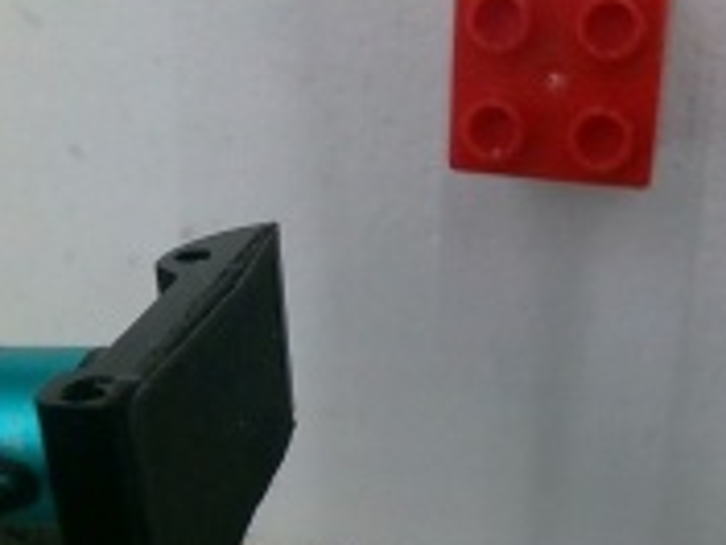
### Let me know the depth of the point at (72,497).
7.3cm

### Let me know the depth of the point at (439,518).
20.3cm

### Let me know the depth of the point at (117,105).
20.0cm

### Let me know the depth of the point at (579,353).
18.0cm

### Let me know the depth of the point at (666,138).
16.1cm

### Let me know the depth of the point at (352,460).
20.6cm

